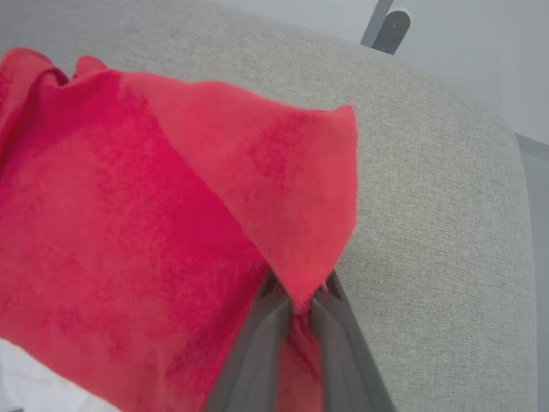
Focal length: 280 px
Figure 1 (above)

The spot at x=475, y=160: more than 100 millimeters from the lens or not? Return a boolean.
true
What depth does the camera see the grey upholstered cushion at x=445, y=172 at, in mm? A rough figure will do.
around 231 millimeters
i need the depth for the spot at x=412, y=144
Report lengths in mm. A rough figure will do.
around 235 millimeters
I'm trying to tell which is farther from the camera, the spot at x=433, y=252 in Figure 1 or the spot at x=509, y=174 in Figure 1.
the spot at x=509, y=174 in Figure 1
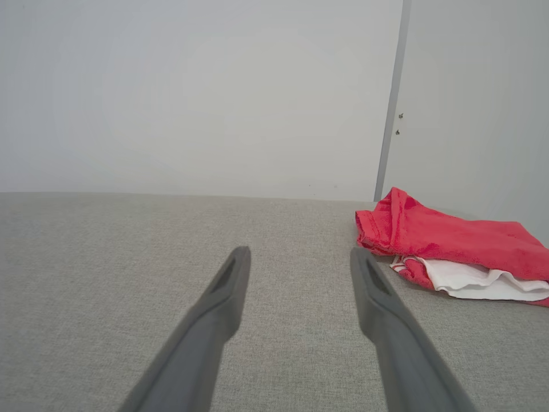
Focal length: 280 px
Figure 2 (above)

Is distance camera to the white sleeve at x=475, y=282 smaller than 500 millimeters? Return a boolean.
true
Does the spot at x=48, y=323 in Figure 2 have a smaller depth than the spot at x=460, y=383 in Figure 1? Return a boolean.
false
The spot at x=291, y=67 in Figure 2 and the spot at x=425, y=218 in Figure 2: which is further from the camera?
the spot at x=291, y=67 in Figure 2
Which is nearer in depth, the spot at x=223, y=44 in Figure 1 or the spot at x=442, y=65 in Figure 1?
the spot at x=223, y=44 in Figure 1
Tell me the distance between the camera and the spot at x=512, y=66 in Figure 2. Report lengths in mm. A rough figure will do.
around 627 millimeters
